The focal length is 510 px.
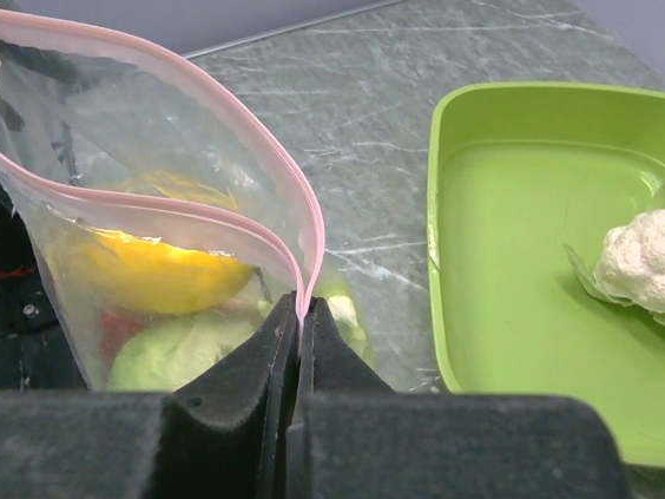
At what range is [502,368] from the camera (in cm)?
43.6

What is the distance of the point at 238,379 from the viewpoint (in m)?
0.085

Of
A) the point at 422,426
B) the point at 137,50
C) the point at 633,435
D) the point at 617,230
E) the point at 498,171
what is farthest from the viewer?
the point at 498,171

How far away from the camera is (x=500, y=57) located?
2.186 ft

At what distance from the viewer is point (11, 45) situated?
0.688 ft

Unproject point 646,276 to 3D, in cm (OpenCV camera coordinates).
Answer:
(25.2, 2.2, 41.2)

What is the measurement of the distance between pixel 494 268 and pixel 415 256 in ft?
0.246

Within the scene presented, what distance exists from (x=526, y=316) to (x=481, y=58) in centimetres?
37.0

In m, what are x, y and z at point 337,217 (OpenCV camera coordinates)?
(0.005, -0.033, 0.530)

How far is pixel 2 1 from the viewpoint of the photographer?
0.227 m

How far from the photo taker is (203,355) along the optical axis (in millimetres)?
253

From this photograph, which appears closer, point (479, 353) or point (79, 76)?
point (79, 76)

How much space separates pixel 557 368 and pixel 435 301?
5.46 inches

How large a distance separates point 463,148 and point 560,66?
0.708 feet

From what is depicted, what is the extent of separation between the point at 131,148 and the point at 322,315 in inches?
5.81

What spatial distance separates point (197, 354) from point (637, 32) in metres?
0.692

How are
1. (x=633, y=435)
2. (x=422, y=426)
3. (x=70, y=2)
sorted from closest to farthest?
(x=422, y=426)
(x=633, y=435)
(x=70, y=2)

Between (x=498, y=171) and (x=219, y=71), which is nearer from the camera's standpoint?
(x=498, y=171)

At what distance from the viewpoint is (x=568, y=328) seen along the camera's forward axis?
45.6 centimetres

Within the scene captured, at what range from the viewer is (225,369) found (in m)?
0.089

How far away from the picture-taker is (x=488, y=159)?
1.839ft

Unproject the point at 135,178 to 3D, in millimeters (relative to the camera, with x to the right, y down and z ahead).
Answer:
(-90, -32, 231)
